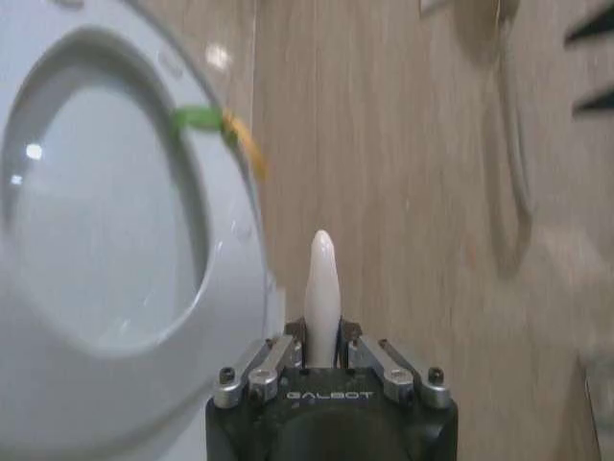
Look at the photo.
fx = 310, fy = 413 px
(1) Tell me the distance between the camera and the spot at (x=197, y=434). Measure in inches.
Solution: Somewhere near 14.5 inches.
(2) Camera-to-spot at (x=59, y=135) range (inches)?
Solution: 13.5 inches, roughly.
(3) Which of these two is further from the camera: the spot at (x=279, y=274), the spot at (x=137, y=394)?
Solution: The spot at (x=279, y=274) is more distant.
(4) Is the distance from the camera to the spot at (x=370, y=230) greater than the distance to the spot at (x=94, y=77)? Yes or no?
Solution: Yes
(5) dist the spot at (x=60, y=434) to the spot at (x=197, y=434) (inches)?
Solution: My estimate is 5.5 inches.
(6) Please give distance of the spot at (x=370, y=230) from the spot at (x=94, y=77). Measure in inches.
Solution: Approximately 20.8 inches.
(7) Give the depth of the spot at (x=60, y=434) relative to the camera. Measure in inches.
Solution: Its depth is about 10.4 inches.
